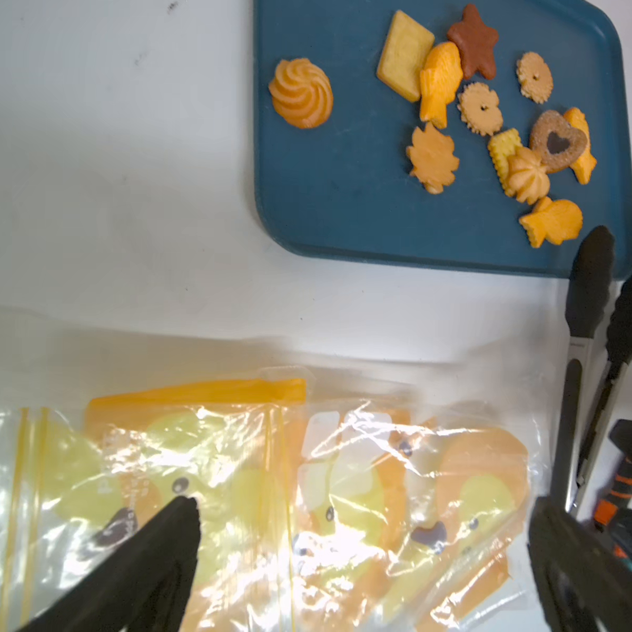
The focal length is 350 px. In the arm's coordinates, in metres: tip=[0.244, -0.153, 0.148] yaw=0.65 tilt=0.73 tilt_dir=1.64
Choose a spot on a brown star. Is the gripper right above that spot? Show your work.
Brown star: at (469, 33)
Going straight down, the gripper lands at: (279, 440)
Gap right in the image ≈ 0.141 m
Gap up in the image ≈ 0.275 m
Image right, in the arm's axes = (cos(yaw), sin(yaw)) = (cos(0.65), sin(0.65)) = (0.796, 0.605)
Image up, in the arm's axes = (-sin(yaw), cos(yaw)) = (-0.605, 0.796)
Move = gap right × image right + gap up × image up = 0.141 × (0.796, 0.605) + 0.275 × (-0.605, 0.796) = (-0.054, 0.304) m
New position = tip + move = (0.244, -0.153) + (-0.054, 0.304) = (0.190, 0.151) m
Length of the move = √((-0.054)² + 0.304²) = 0.309 m
Lined up (within 0.02 m)? 0.309 ≥ 0.02, so no
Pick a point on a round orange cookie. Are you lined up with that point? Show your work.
Round orange cookie: at (300, 84)
Going straight down, the gripper lands at: (279, 440)
Gap right in the image ≈ 0.011 m
Gap up in the image ≈ 0.199 m
Image right, in the arm's axes = (cos(yaw), sin(yaw)) = (cos(0.65), sin(0.65)) = (0.796, 0.605)
Image up, in the arm's axes = (-sin(yaw), cos(yaw)) = (-0.605, 0.796)
Move = gap right × image right + gap up × image up = 0.011 × (0.796, 0.605) + 0.199 × (-0.605, 0.796) = (-0.112, 0.165) m
New position = tip + move = (0.244, -0.153) + (-0.112, 0.165) = (0.132, 0.012) m
Length of the move = √((-0.112)² + 0.165²) = 0.199 m
Lined up (within 0.02 m)? 0.199 ≥ 0.02, so no
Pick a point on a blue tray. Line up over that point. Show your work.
Blue tray: at (343, 205)
Going straight down, the gripper lands at: (279, 440)
Gap right in the image ≈ 0.045 m
Gap up in the image ≈ 0.138 m
Image right, in the arm's axes = (cos(yaw), sin(yaw)) = (cos(0.65), sin(0.65)) = (0.796, 0.605)
Image up, in the arm's axes = (-sin(yaw), cos(yaw)) = (-0.605, 0.796)
Move = gap right × image right + gap up × image up = 0.045 × (0.796, 0.605) + 0.138 × (-0.605, 0.796) = (-0.048, 0.137) m
New position = tip + move = (0.244, -0.153) + (-0.048, 0.137) = (0.196, -0.016) m
Length of the move = √((-0.048)² + 0.137²) = 0.145 m
Lined up already (within 0.02 m)? 0.145 ≥ 0.02, so no
